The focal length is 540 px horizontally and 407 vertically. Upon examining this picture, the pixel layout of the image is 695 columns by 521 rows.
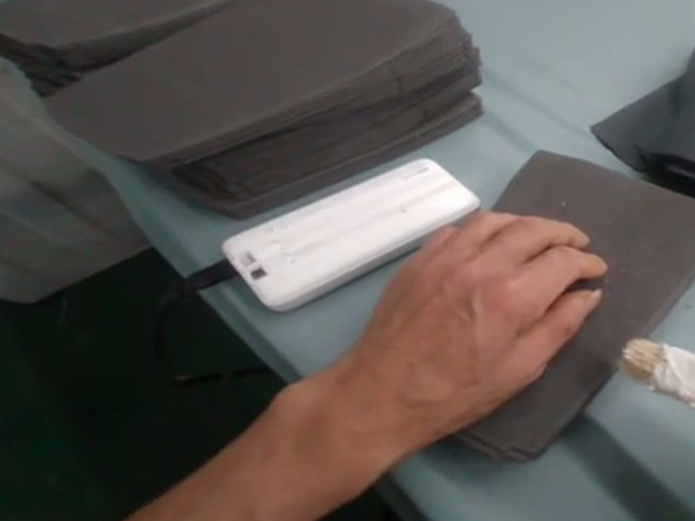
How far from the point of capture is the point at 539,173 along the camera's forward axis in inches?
12.43

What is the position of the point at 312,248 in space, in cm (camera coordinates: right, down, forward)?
(-1.9, -1.0, 33.9)

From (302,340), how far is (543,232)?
16.5 centimetres

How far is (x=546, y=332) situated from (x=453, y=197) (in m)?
0.14

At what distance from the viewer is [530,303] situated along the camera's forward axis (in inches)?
8.97

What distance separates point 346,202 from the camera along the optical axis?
13.92 inches

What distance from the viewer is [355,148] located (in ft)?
1.23

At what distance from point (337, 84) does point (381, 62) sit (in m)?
0.03

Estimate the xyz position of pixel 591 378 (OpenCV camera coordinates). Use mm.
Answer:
(115, 77, 258)

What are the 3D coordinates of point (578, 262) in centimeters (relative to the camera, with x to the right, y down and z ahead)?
(10.6, 0.4, 24.3)

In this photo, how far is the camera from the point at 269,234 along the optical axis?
13.87 inches

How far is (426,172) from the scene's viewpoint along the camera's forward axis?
359 millimetres

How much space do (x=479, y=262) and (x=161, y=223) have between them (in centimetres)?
25.6

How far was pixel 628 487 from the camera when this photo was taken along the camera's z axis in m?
0.27

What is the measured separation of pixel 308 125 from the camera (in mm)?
320

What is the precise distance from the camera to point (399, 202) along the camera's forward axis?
347 mm
